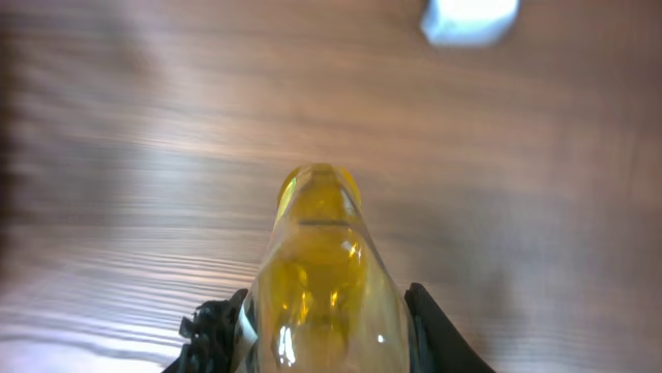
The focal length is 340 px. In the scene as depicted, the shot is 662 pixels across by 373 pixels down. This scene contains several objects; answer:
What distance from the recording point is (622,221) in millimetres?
442

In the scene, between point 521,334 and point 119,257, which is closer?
point 119,257

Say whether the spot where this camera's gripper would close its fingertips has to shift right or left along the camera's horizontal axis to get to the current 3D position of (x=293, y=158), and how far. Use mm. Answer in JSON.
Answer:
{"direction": "left", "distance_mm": 47}

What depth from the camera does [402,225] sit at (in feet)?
1.373

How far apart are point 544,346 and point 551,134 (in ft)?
0.907

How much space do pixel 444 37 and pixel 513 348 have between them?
401mm

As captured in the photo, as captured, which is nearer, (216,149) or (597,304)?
(216,149)

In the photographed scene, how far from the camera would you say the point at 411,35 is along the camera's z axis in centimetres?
42.4

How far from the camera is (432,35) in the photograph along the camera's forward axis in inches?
15.98

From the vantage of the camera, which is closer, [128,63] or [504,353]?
[128,63]

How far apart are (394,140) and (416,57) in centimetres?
11.0

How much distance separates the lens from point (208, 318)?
0.242 feet

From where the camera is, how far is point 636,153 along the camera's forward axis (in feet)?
1.462

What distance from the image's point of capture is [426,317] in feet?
0.242

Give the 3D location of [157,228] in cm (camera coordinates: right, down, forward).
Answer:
(-20.7, 4.9, 39.5)

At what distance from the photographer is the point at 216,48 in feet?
1.327

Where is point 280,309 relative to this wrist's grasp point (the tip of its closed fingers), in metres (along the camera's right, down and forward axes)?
(-0.011, -0.006, -0.018)

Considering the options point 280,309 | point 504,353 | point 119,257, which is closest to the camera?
point 280,309

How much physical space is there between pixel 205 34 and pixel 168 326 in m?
0.352

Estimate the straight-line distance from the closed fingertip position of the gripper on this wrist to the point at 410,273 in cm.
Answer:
34.5

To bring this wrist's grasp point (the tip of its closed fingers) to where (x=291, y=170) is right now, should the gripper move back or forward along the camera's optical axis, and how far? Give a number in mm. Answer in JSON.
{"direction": "forward", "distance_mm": 313}

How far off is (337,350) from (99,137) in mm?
433

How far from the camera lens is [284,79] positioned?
410 mm

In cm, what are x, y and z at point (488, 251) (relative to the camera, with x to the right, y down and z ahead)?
(19.9, 8.2, 42.7)

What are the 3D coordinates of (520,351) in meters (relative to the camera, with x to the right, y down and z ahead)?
(0.243, 0.212, 0.429)

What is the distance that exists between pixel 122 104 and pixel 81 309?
0.245 meters

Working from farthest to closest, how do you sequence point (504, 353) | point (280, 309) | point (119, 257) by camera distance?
1. point (504, 353)
2. point (119, 257)
3. point (280, 309)
